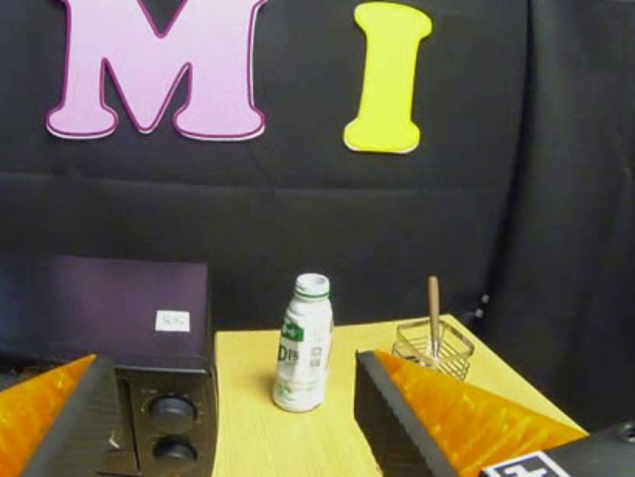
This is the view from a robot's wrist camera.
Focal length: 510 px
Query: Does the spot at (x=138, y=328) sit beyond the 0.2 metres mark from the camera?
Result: yes
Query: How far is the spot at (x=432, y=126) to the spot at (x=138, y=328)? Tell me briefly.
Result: ~0.834 metres
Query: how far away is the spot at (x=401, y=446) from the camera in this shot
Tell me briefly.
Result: Maybe 0.114 metres.
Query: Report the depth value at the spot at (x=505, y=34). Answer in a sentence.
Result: The spot at (x=505, y=34) sits about 1.066 metres away.
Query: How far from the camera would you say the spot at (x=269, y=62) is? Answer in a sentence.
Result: Its depth is about 0.875 metres.
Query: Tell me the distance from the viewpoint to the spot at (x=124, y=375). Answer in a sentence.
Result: The spot at (x=124, y=375) sits about 0.357 metres away.
